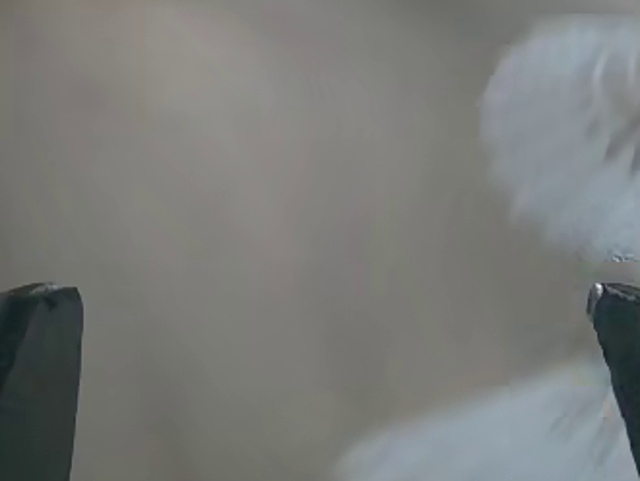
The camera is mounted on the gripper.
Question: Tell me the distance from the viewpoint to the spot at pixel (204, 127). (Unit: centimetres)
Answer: 21.3 centimeters

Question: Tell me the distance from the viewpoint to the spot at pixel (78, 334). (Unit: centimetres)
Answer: 9.7 centimeters

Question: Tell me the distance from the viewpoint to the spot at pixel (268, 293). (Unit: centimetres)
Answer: 18.3 centimeters

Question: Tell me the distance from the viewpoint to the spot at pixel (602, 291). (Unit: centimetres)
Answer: 10.6 centimeters

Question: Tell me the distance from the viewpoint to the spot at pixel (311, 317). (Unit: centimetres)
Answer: 18.0 centimeters

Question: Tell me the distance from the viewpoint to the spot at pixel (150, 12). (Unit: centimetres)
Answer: 23.5 centimeters

